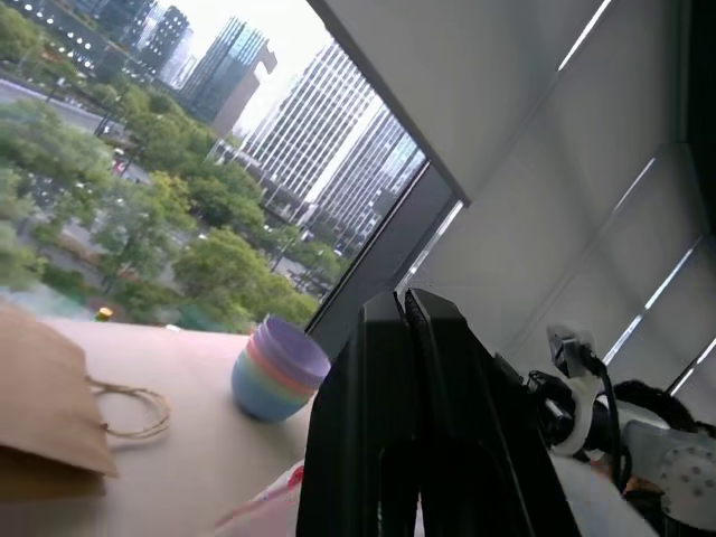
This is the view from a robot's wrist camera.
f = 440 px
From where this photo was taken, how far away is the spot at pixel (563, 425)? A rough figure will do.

About 36 cm.

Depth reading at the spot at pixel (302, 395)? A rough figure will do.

About 55 cm.

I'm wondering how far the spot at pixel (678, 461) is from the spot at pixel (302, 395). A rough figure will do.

About 38 cm.

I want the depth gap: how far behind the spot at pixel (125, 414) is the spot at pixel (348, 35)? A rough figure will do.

About 49 cm.

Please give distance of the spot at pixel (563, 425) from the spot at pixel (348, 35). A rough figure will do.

About 84 cm.

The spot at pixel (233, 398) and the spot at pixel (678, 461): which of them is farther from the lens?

The spot at pixel (233, 398).

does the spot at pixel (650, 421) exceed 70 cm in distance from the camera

No.

